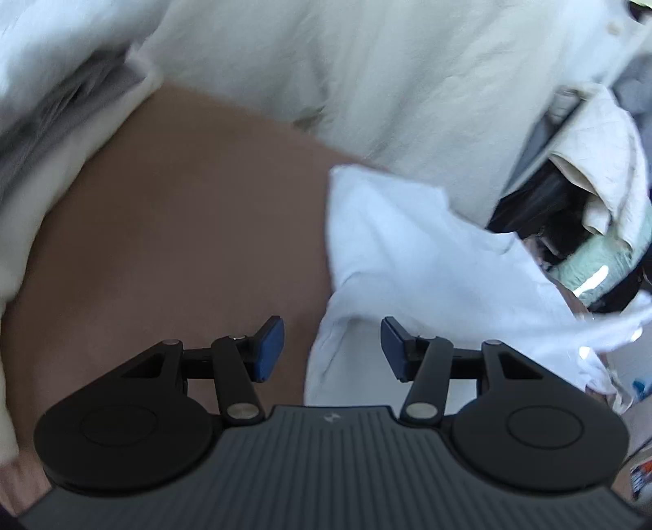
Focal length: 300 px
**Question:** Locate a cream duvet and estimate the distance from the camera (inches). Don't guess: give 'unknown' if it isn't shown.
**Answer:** <367, 82>, 18.2 inches

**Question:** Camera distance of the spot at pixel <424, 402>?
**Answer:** 2.6 inches

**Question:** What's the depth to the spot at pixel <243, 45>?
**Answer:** 16.7 inches

